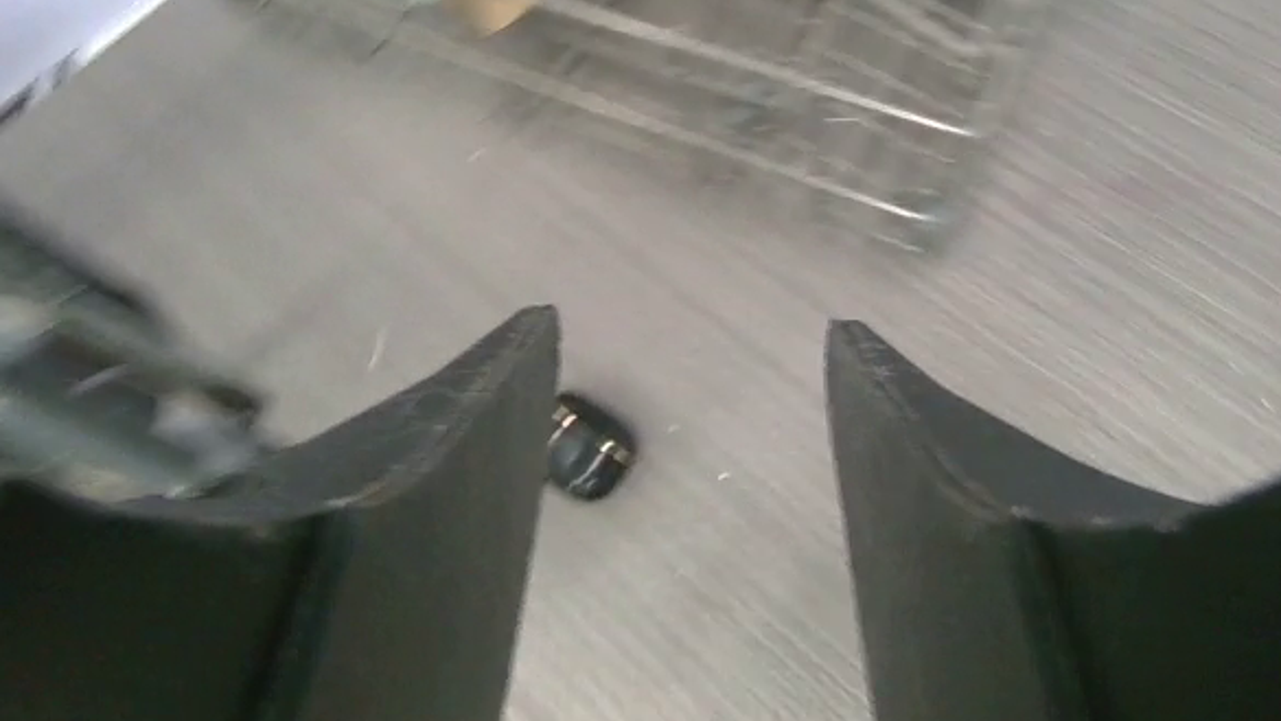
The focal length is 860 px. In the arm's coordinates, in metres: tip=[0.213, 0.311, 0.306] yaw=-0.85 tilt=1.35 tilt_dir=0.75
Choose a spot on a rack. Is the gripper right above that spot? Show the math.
Rack: pixel (728, 23)
Where the gripper would land: (767, 554)
Error right in the image ~ -0.015 m
Error up in the image ~ 0.304 m
Image right, in the arm's axes = (cos(yaw), sin(yaw)) = (cos(-0.85), sin(-0.85)) = (0.660, -0.751)
Image up, in the arm's axes = (-sin(yaw), cos(yaw)) = (0.751, 0.660)
Move = error right * image right + error up * image up = -0.015 * (0.660, -0.751) + 0.304 * (0.751, 0.660) = (0.218, 0.212) m
Target = tip + move = (0.213, 0.311) + (0.218, 0.212) = (0.431, 0.523) m
Length of the move = sqrt(0.218**2 + 0.212**2) = 0.304 m
Lined up (within 0.02 m)? 0.304 >= 0.02, so no
